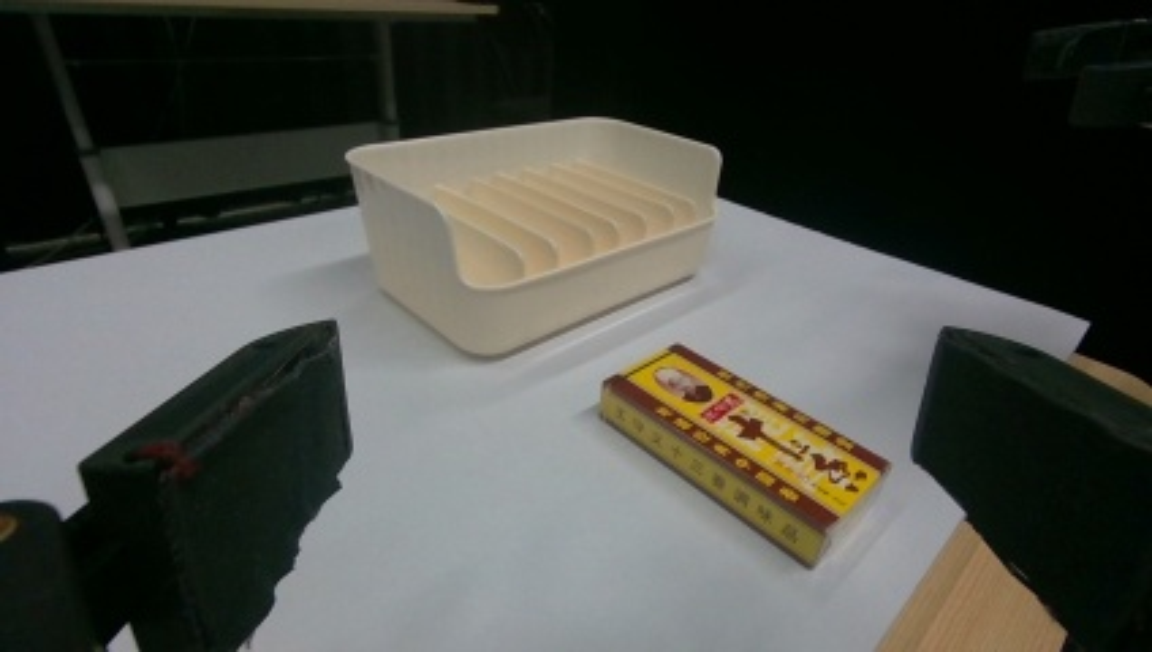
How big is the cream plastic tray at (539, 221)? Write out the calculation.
Real size ≈ 24.3 cm
Edge pixels: (372, 257), (712, 213)
Size in pixels = √((712 − 372)² + (257 − 213)²) = 343 px
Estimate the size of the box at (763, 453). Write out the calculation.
Real size ≈ 11.8 cm
Edge pixels: (639, 365), (854, 518)
Size in pixels = √((854 − 639)² + (518 − 365)²) = 264 px
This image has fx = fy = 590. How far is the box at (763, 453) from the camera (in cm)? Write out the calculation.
Distance from the camera = focal length × real size ÷ size in pixels = 590 × 11.8 ÷ 264 = 26.4 cm
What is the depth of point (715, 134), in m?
1.051
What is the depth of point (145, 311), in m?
0.361
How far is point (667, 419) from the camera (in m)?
0.268
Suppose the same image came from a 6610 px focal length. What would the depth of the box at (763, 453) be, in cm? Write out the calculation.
Distance from the camera = focal length × real size ÷ size in pixels = 6610 × 11.8 ÷ 264 = 295.4 cm
